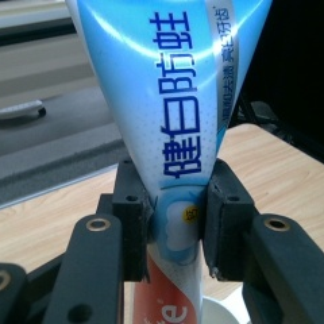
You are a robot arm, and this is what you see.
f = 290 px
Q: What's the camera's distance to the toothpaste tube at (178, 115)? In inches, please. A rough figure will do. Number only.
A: 3
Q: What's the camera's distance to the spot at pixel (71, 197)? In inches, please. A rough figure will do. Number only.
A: 19
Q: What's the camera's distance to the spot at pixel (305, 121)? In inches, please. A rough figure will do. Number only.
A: 54
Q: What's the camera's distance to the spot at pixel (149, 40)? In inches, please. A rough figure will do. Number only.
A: 3
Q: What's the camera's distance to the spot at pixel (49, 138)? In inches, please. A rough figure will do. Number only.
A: 70
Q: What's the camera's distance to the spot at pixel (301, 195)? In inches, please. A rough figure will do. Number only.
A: 19
